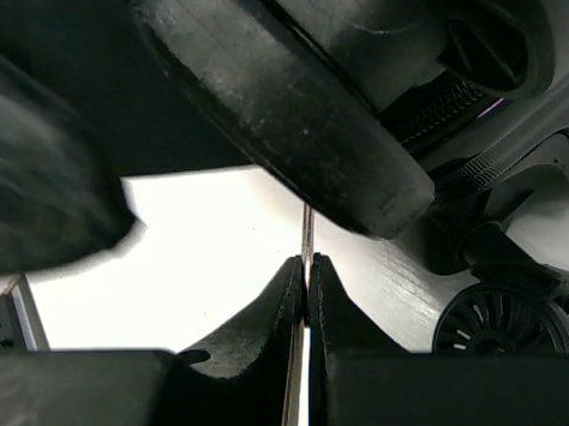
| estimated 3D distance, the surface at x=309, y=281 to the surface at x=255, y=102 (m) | 0.058 |
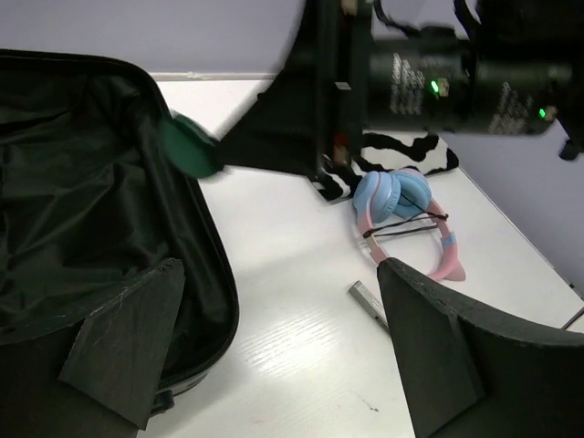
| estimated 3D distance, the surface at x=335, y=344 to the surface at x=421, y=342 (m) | 0.371 |
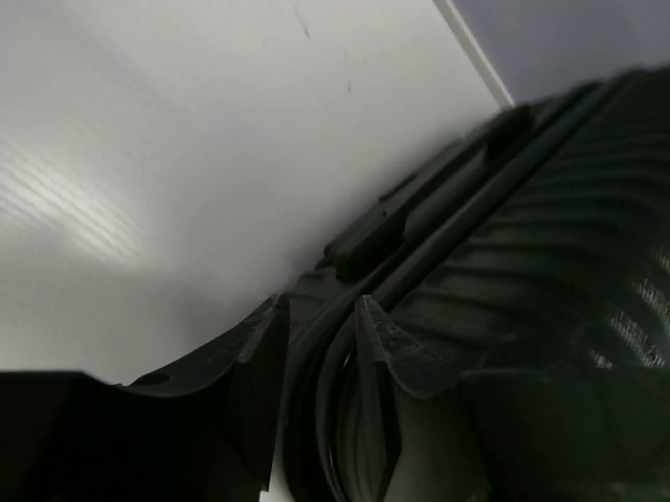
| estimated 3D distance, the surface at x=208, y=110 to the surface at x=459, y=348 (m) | 0.206 |
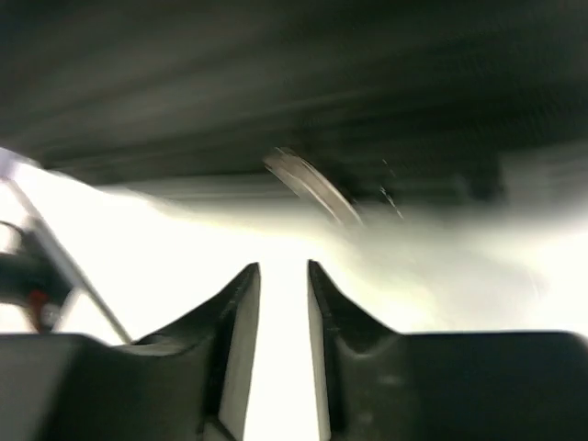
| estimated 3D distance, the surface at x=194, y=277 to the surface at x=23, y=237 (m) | 0.370 |
